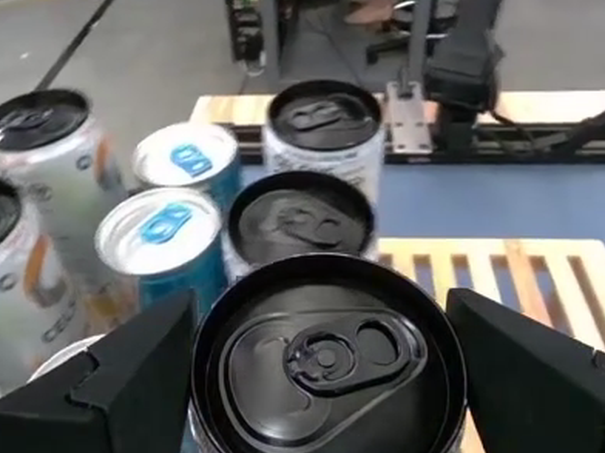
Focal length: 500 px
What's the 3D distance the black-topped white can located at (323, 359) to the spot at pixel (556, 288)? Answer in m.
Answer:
0.316 m
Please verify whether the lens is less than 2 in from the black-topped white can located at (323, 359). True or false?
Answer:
False
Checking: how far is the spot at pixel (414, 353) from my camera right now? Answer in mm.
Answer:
97 mm
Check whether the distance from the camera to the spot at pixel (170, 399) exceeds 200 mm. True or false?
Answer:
False
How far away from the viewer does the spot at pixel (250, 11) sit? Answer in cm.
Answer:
253.2 cm
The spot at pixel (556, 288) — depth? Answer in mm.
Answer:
359 mm
